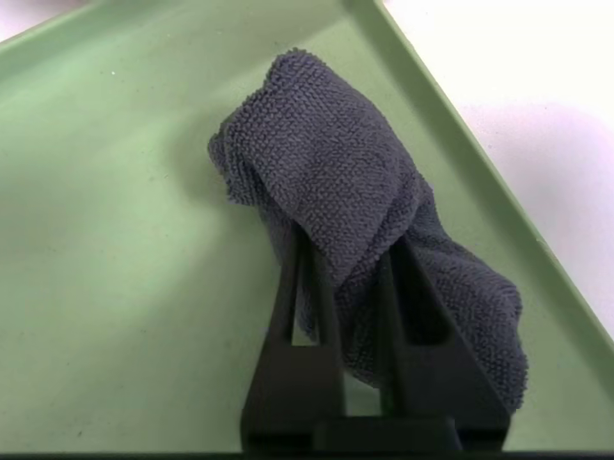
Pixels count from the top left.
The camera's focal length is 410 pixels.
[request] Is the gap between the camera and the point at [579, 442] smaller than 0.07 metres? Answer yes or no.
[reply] No
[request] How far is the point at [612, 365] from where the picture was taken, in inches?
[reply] Roughly 6.2 inches
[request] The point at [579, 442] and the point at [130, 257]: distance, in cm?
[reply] Roughly 18.1 centimetres
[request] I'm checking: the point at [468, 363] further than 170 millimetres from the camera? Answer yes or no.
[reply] No
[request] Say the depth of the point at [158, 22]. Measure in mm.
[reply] Roughly 151 millimetres
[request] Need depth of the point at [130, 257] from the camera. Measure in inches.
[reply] Roughly 5.5 inches
